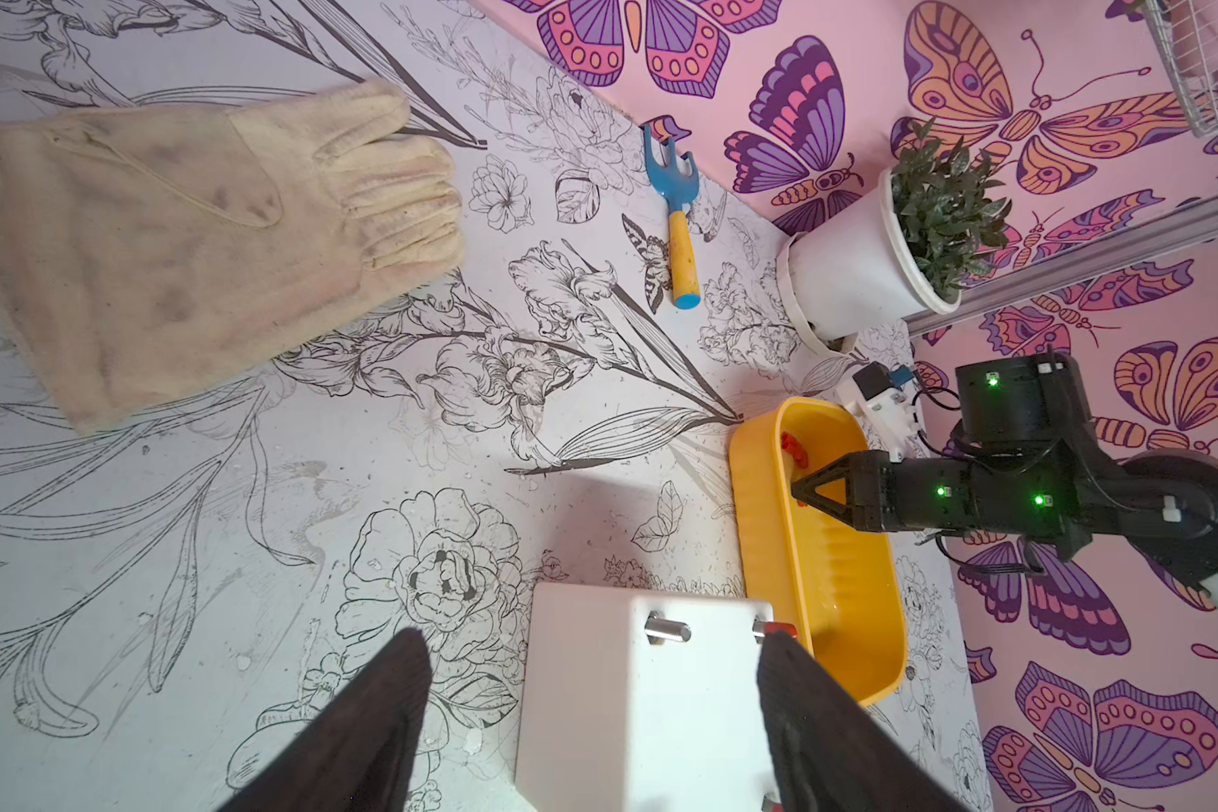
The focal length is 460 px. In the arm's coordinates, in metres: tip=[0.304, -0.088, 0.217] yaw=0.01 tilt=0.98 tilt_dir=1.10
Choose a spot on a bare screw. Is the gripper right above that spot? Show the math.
Bare screw: at (665, 628)
Spot straight below the gripper: (386, 608)
Offset right in the picture ≈ 0.101 m
Offset up in the picture ≈ -0.006 m
Picture right, in the arm's axes = (cos(yaw), sin(yaw)) = (cos(0.01), sin(0.01)) = (1.000, 0.010)
Picture up, in the arm's axes = (-sin(yaw), cos(yaw)) = (-0.010, 1.000)
Move = offset right × picture right + offset up × picture up = 0.101 × (1.000, 0.010) + (-0.006) × (-0.010, 1.000) = (0.101, -0.005) m
New position = tip + move = (0.304, -0.088) + (0.101, -0.005) = (0.405, -0.093) m
Distance to move = √(0.101² + (-0.005)²) = 0.101 m
Lined up (within 0.02 m)? 0.101 ≥ 0.02, so no
